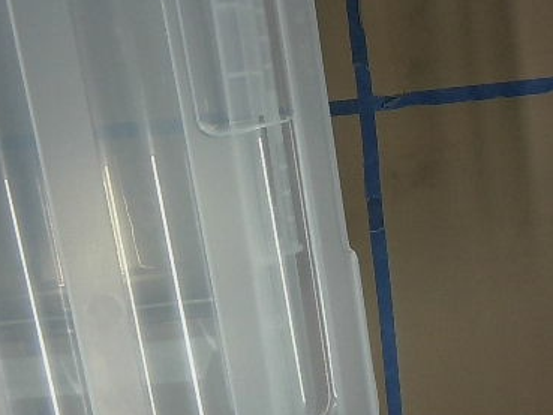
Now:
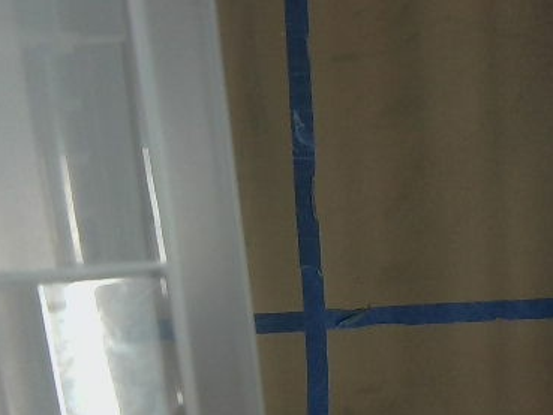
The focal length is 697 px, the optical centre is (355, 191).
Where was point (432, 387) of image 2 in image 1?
[453, 152]
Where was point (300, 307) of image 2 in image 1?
[355, 95]
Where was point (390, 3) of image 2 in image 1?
out of view
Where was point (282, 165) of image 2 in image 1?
out of view
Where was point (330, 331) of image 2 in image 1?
[377, 112]
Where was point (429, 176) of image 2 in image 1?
out of view
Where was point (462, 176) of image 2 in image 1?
out of view
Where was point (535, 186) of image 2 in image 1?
out of view
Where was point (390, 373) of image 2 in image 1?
[422, 143]
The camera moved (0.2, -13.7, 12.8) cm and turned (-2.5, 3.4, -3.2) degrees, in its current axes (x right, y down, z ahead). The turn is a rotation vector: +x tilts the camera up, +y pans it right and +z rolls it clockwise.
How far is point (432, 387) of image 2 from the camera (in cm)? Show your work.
Match in image 1: (453, 152)
Lens distortion: small
Without the rotation = (453, 152) rotated by (2.5, -3.4, 3.2) degrees = (414, 126)
Shift in y = 126 - 387 = -261 px
Pixels from centre = 126 - 191 = -65 px
Depth = (focal length * move down - pixels from centre * move ahead) / shift = (697 * (-13.7) - (-65) * 12.8) / (-261) = (-9548.9 - (-832)) / (-261) = -8716.9 / (-261) = 33.4 cm
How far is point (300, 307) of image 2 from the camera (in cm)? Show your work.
Match in image 1: (355, 95)
Lens distortion: small
Without the rotation = (355, 95) rotated by (2.5, -3.4, 3.2) degrees = (320, 63)
Shift in y = 63 - 307 = -244 px
Pixels from centre = 63 - 191 = -128 px
Depth = (focal length * move down - pixels from centre * move ahead) / shift = (697 * (-13.7) - (-128) * 12.8) / (-244) = (-9548.9 - (-1638.4)) / (-244) = -7910.5 / (-244) = 32.4 cm
